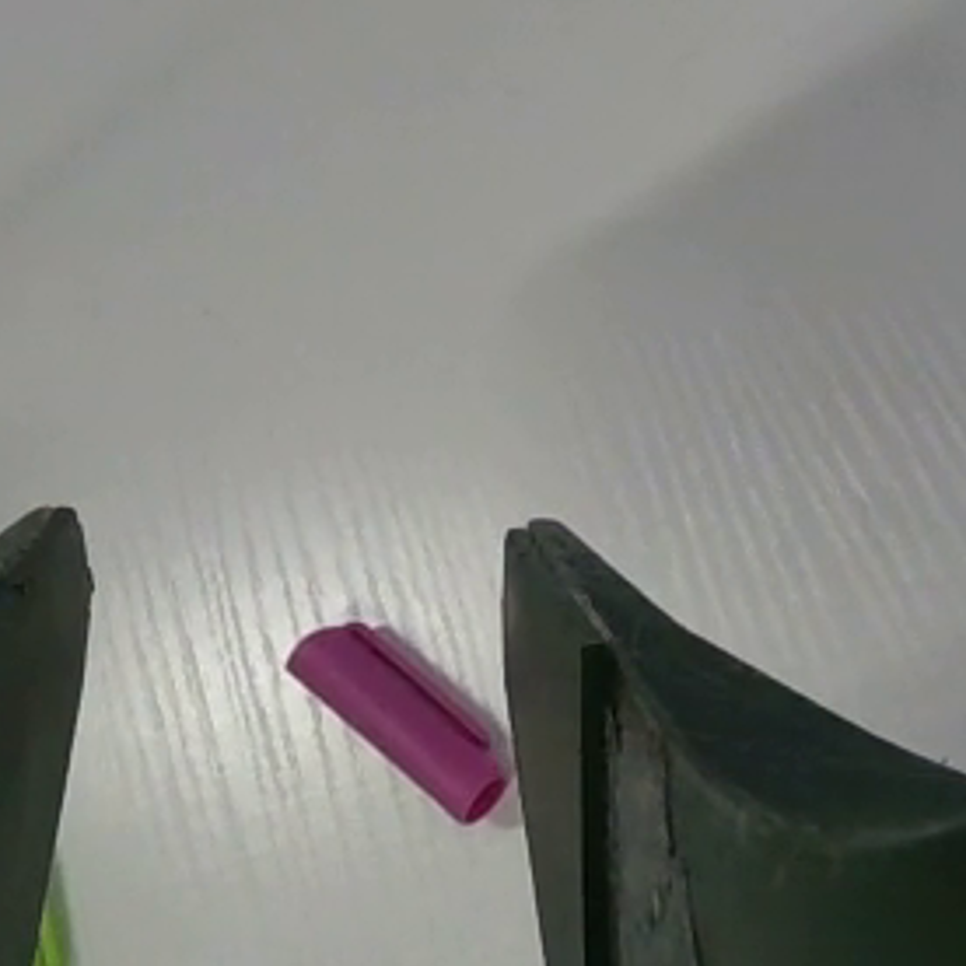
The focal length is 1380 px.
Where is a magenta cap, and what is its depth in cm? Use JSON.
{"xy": [358, 666], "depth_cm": 23.1}
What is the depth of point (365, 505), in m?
0.247
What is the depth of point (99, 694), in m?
0.269
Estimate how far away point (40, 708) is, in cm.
12.6
